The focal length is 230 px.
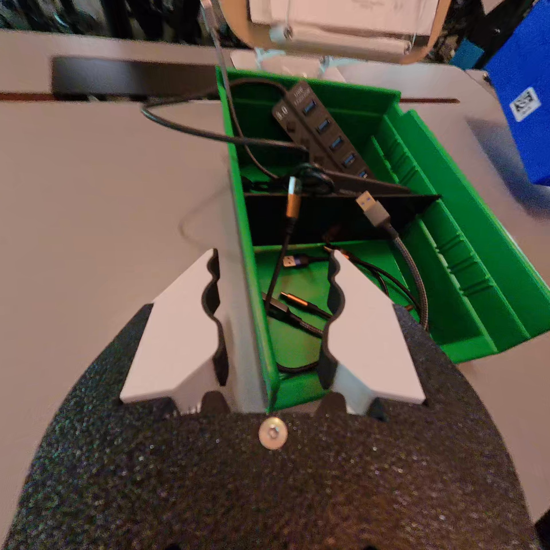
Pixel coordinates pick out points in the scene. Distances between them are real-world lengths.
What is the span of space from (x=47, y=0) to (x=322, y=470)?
2601 millimetres

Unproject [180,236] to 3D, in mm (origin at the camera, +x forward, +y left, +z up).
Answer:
(245, 101, 41)

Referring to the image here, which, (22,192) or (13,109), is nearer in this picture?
(22,192)

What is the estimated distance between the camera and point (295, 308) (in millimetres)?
233

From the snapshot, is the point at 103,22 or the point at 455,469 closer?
the point at 455,469

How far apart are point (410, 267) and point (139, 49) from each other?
1.785 ft

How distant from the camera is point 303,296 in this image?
0.241m

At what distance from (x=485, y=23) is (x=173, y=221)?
3898mm

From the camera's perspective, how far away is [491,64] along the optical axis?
428 millimetres

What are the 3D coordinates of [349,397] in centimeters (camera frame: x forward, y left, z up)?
(6.5, -2.1, -3.5)

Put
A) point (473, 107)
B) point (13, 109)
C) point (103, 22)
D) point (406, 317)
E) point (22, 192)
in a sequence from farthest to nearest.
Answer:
point (103, 22) → point (473, 107) → point (13, 109) → point (22, 192) → point (406, 317)

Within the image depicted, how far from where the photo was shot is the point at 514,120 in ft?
1.284

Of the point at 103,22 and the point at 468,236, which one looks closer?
the point at 468,236

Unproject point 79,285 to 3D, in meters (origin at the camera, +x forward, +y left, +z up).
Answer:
(0.204, 0.173, -0.009)

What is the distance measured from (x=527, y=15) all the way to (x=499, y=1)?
3194mm

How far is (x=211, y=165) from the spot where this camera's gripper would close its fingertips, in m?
0.214

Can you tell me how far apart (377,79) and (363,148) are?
34.8 cm

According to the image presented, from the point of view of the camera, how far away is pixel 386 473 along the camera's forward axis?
0.044 metres

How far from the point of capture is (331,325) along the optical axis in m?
0.082

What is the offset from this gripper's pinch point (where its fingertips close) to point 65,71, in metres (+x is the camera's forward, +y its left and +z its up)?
(0.174, 0.296, 0.273)

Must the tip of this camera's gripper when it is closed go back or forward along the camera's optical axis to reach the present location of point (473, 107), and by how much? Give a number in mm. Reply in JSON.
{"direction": "forward", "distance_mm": 396}

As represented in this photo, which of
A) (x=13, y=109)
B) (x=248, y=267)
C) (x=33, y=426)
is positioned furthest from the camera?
(x=13, y=109)

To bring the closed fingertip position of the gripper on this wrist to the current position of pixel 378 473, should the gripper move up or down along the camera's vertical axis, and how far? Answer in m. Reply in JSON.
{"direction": "down", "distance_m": 0.053}

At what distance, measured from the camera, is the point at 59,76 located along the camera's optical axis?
32.0cm

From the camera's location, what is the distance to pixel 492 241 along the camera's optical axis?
190mm

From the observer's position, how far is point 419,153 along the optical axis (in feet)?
0.811

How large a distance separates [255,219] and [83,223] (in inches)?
6.96
